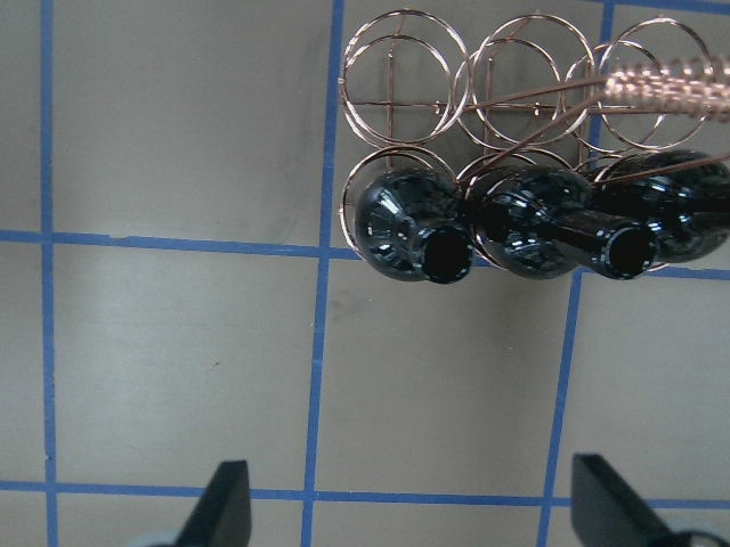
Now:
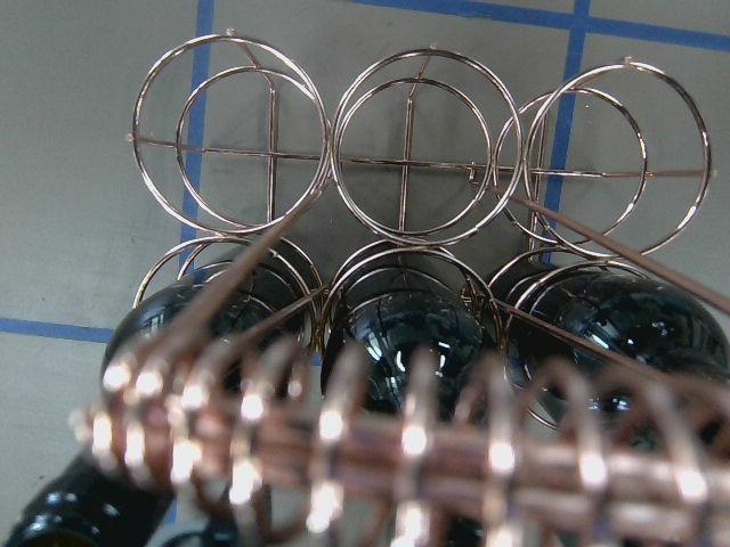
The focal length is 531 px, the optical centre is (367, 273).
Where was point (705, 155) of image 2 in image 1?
hidden
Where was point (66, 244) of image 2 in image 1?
[236, 180]
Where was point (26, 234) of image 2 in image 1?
[205, 173]
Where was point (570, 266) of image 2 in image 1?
[628, 155]
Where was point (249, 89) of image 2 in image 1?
[371, 55]
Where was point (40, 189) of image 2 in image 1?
[215, 138]
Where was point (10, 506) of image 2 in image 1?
[192, 389]
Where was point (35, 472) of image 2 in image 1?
[212, 360]
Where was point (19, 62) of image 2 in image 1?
[198, 41]
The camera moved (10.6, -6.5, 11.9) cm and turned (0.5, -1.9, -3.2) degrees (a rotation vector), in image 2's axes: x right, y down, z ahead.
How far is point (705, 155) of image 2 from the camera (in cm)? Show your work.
Match in image 1: hidden, so can't triangulate
Estimated depth ≈ 34.8 cm
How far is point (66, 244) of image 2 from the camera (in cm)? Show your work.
Match in image 1: (236, 180)
Lens distortion: small
Without the rotation = (236, 180) rotated by (-0.5, 1.9, 3.2) degrees = (260, 179)
Disparity in x = 260 - 66 = 194 px
Pixels from centre = 260 - 367 = -107 px
Depth = (focal length * move right - pixels from centre * move ahead) / disparity = (531 * 10.6 - (-107) * 11.9) / 194 = (5628.6 - (-1273.3)) / 194 = 6901.9 / 194 = 35.6 cm
